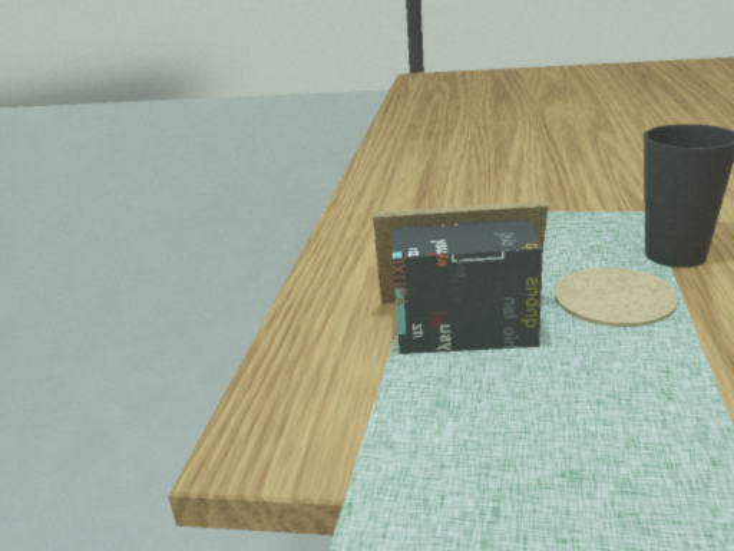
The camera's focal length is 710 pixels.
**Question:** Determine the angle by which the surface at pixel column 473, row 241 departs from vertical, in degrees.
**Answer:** 90

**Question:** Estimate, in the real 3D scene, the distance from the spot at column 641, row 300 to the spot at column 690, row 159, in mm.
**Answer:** 122

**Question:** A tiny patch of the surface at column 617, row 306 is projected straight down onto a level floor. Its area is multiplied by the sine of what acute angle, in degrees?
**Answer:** 90

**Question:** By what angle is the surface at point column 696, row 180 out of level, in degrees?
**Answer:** 84

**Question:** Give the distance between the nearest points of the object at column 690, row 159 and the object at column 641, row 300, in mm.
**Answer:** 29

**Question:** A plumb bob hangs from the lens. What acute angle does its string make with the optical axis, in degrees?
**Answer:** 63

